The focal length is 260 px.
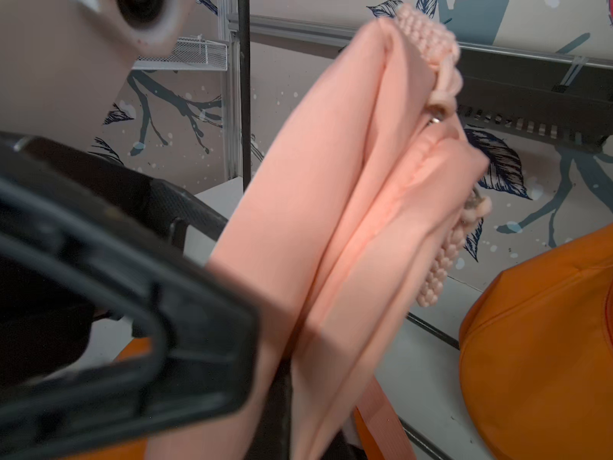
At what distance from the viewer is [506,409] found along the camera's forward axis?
0.996 feet

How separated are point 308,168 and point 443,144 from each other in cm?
4.7

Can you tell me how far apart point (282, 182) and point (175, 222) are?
0.066 meters

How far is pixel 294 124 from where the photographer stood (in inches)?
3.10

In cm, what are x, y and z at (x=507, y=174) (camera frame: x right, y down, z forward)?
(40.6, -10.5, 53.7)

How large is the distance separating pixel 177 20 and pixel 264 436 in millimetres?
138

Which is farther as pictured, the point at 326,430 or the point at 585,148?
the point at 585,148

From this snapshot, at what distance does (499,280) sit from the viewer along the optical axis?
11.28 inches

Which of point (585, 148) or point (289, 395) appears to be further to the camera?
point (585, 148)

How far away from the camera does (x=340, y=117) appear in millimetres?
77

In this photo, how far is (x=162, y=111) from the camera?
656 mm

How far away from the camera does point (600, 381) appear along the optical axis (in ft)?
0.895

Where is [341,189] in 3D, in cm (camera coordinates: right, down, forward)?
(1.1, -1.2, 8.0)

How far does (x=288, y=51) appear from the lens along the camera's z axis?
2.186ft

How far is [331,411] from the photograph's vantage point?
0.252 feet

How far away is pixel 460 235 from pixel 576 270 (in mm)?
236

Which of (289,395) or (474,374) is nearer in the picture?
(289,395)
